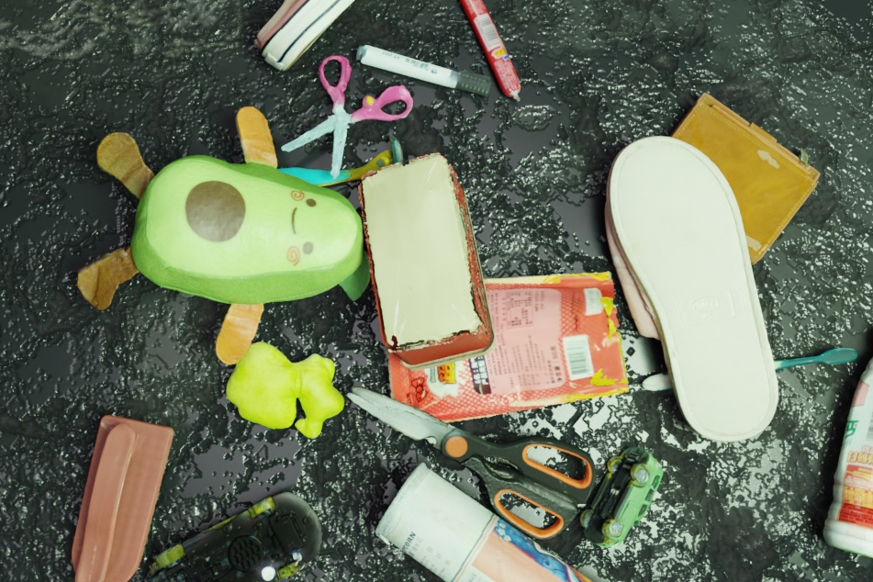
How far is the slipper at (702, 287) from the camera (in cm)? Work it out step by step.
Opposite edges: (648, 137), (734, 441)
Physical size parallel to the image plane ≈ 27.6 cm
Size in pixels = sqrt((734 - 648)^2 + (441 - 137)^2) = 316 px
Focal length ≈ 840 px
Depth = focal length * physical size / size in pixels = 840 * 27.6 / 316 = 73.4 cm
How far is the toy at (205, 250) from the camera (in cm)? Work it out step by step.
Opposite edges: (77, 272), (368, 272)
Physical size parallel to the image plane ≈ 24.8 cm
Size in pixels = 368 - 77 = 291 px
Depth = focal length * physical size / size in pixels = 840 * 24.8 / 291 = 71.6 cm
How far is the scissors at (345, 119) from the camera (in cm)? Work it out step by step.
Opposite edges: (337, 54), (288, 152)
Physical size parallel to the image plane ≈ 10.1 cm
Size in pixels = sqrt((337 - 288)^2 + (152 - 54)^2) = 110 px
Depth = focal length * physical size / size in pixels = 840 * 10.1 / 110 = 77.1 cm
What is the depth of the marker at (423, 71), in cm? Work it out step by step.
Opposite edges: (356, 53), (490, 88)
Physical size parallel to the image plane ≈ 13.0 cm
Size in pixels = sqrt((490 - 356)^2 + (88 - 53)^2) = 138 px
Depth = focal length * physical size / size in pixels = 840 * 13.0 / 138 = 79.1 cm
